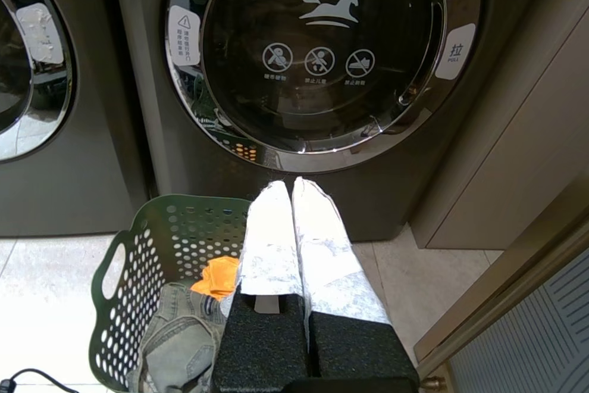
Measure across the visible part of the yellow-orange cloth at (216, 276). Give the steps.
Physical span ≈ 9.6 cm
Opposite edges: (209, 296), (225, 255)
Apparent span = √((225 - 209)² + (296 - 255)²) = 44 px
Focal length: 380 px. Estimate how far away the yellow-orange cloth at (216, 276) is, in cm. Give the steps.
Depth = focal length · physical span / apparent span = 380 · 9.6 / 44 = 82.9 cm
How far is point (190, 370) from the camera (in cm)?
75.5
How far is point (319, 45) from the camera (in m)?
0.66
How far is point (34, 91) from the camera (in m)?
0.72
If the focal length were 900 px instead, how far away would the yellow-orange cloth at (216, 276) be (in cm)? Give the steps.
Depth = focal length · physical span / apparent span = 900 · 9.6 / 44 = 196.4 cm
